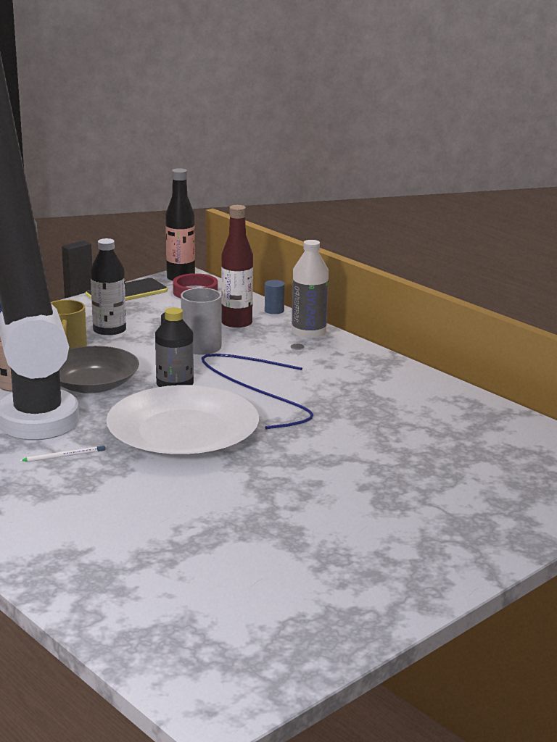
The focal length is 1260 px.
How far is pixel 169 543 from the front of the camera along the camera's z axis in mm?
1716

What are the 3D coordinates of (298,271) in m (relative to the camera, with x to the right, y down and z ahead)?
(0.037, -0.185, 2.331)

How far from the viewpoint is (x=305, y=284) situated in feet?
7.64

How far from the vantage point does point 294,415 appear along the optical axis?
207.6 centimetres

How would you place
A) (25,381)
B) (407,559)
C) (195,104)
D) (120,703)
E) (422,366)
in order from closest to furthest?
(120,703)
(407,559)
(25,381)
(422,366)
(195,104)

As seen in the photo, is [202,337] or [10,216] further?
[202,337]

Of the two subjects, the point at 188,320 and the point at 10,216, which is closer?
the point at 10,216

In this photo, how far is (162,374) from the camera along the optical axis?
214.8 cm

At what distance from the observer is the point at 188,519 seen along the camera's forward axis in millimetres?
1775

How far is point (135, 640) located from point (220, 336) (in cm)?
87.9

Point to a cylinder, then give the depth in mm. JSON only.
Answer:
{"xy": [274, 296], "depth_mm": 2461}

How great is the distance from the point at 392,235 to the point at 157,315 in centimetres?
316.3

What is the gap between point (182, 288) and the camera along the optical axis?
2531mm

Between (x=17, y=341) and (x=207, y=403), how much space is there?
346 millimetres

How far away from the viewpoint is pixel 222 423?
203.6cm

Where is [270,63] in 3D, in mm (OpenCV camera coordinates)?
(-37, -1373, 5598)

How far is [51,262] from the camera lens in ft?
16.71

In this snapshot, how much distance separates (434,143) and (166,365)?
4.08 metres
